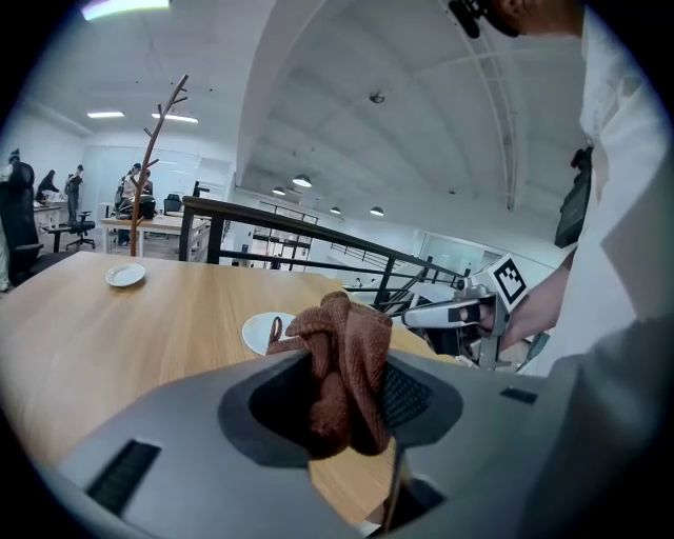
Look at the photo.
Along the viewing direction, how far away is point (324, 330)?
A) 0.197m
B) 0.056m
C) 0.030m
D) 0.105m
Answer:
D
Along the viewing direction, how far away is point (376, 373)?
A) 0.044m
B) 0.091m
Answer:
B
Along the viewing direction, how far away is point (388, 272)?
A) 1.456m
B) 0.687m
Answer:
A
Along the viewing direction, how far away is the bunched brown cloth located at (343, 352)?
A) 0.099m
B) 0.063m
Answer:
A
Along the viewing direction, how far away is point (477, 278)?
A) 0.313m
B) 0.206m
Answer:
B
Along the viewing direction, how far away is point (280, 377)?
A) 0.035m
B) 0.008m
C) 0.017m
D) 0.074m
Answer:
D
